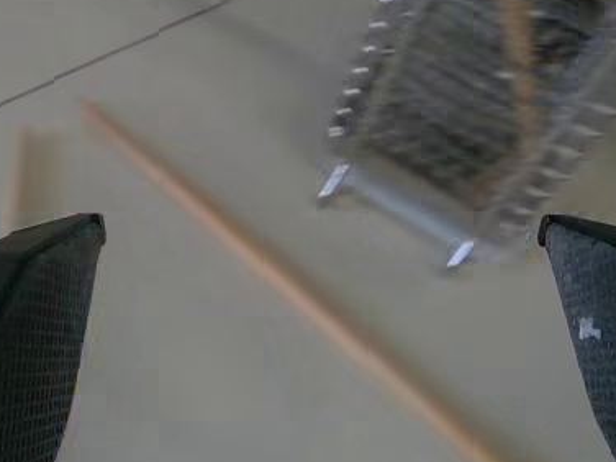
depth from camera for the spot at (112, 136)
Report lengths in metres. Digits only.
0.251
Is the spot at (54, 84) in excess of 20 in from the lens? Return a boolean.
False
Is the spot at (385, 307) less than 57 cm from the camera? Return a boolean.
True
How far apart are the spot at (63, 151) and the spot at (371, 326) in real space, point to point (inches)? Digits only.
5.2
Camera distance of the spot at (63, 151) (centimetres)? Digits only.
24.1
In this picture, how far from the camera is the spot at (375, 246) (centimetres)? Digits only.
25.2
